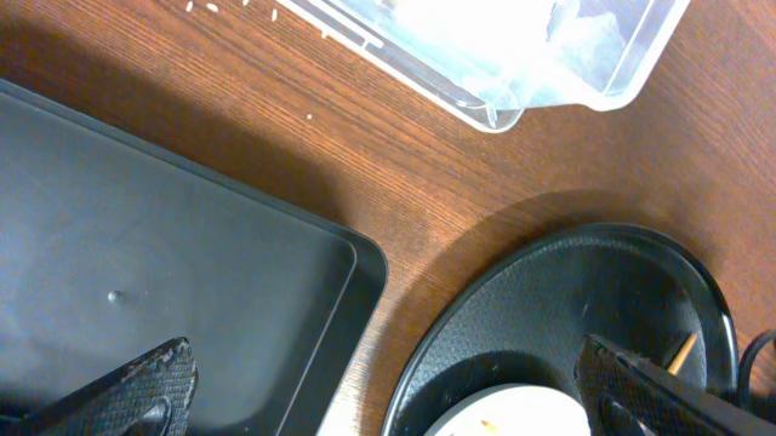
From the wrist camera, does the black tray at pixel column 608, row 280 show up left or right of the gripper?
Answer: right
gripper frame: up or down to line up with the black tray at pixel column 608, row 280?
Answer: down
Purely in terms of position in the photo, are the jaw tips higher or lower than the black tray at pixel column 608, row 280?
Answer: lower
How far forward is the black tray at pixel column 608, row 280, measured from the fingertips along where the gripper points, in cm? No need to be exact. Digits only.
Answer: 21
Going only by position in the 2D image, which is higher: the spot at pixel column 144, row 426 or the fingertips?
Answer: the fingertips
